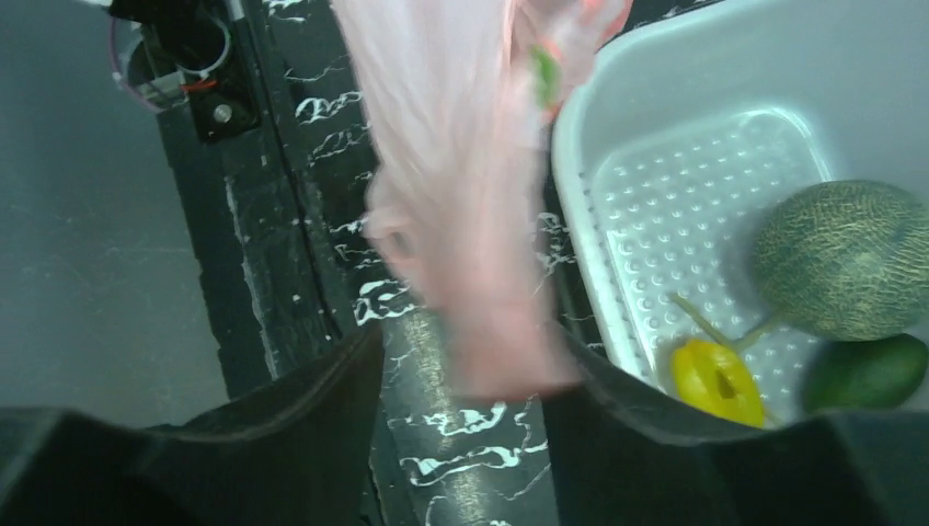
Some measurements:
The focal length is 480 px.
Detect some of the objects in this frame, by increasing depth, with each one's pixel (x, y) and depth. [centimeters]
- green melon: [838, 260]; 31.0 cm
- dark green avocado: [884, 373]; 35.5 cm
- yellow pepper: [709, 377]; 37.5 cm
- white plastic bin: [685, 130]; 43.8 cm

